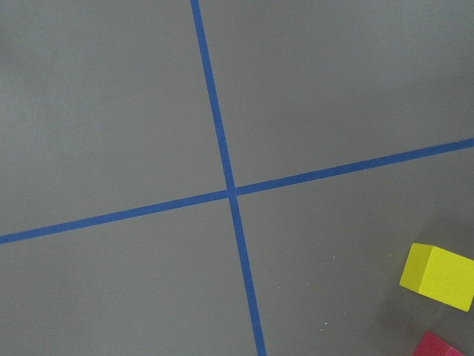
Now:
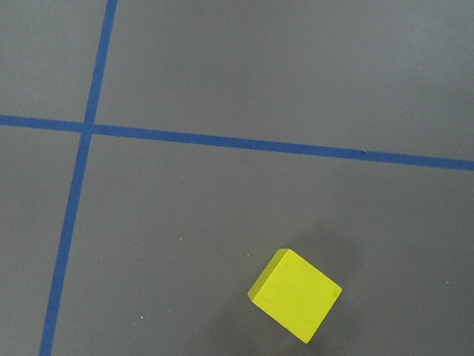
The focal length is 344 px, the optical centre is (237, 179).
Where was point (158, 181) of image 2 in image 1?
[300, 217]
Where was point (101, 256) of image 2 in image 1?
[279, 286]
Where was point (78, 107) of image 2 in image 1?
[218, 179]
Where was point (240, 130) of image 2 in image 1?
[351, 157]
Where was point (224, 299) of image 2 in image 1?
[382, 291]
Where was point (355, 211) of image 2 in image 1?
[464, 195]
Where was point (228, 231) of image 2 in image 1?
[368, 240]
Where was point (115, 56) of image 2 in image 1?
[231, 128]
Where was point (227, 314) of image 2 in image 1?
[388, 301]
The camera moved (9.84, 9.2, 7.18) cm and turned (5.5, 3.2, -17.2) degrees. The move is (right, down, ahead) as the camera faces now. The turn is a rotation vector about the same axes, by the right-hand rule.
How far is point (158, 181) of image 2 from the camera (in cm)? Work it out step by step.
Same point in image 1: (300, 217)
Lens distortion: small
Without the rotation = (300, 217) rotated by (-5.5, -3.2, 17.2) degrees = (262, 264)
Parallax in x = 262 − 158 = 104 px
Pixels from centre = 262 − 237 = 25 px
Depth = (focal length × move right − pixels from centre × move ahead) ÷ parallax = (344 × 9.84 − 25 × 7.18) ÷ 104 = (3384.96 − 179.5) ÷ 104 = 3205.46 ÷ 104 = 30.8 cm
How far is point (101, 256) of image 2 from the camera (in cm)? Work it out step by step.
Same point in image 1: (279, 286)
Lens distortion: small
Without the rotation = (279, 286) rotated by (-5.5, -3.2, 17.2) degrees = (221, 328)
Parallax in x = 221 − 101 = 120 px
Pixels from centre = 221 − 237 = -16 px
Depth = (focal length × move right − pixels from centre × move ahead) ÷ parallax = (344 × 9.84 − (-16) × 7.18) ÷ 120 = (3384.96 − (-114.88)) ÷ 120 = 3499.84 ÷ 120 = 29.2 cm
